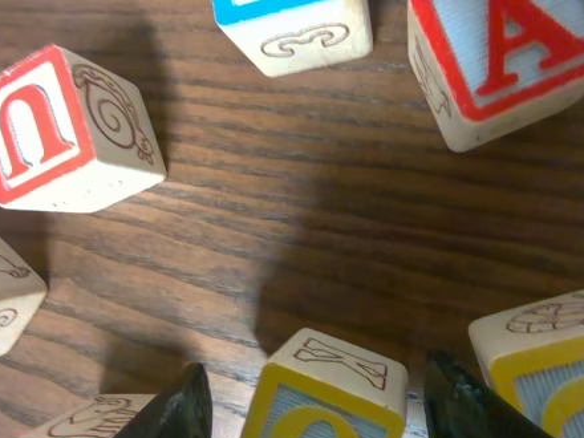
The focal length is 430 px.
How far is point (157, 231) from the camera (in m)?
0.12
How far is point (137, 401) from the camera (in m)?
0.12
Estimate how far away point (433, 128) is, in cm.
10.6
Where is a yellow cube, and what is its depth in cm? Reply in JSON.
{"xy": [323, 430], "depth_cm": 8.3}
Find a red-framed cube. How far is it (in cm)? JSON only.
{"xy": [63, 128], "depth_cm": 9.7}
